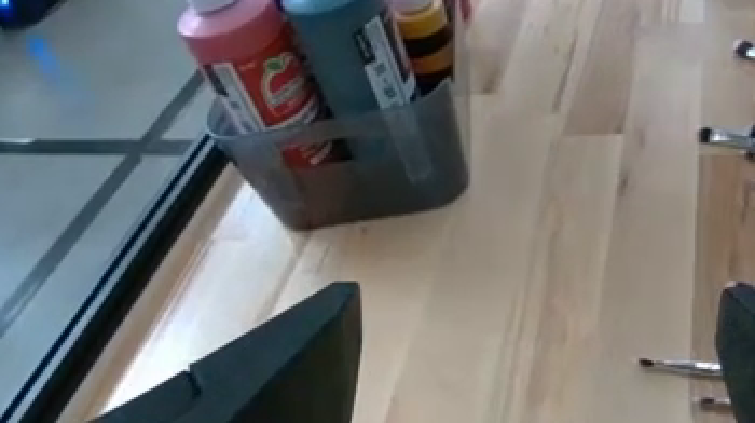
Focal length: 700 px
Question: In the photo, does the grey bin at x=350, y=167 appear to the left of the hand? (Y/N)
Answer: Y

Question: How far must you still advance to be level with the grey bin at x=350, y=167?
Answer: about 27.8 centimeters

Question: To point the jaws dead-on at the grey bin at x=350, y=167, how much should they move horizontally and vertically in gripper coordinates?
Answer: left: 8.3 centimeters, down: 5.6 centimeters

